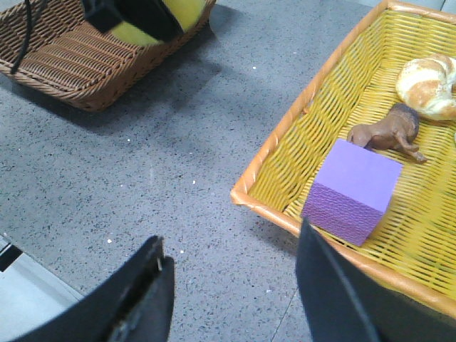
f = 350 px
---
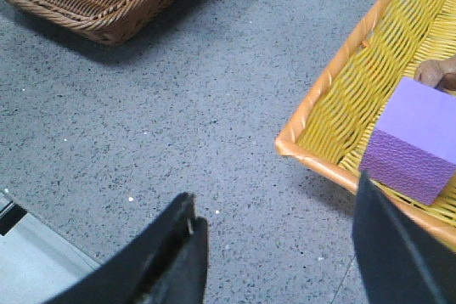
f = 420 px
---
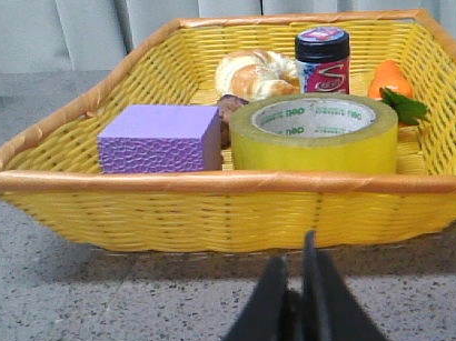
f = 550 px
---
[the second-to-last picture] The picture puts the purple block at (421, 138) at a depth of 28.9 cm.
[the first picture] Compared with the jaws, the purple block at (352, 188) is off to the right.
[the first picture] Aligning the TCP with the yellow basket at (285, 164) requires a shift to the right.
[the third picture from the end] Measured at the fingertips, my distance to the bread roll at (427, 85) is 38.5 cm.
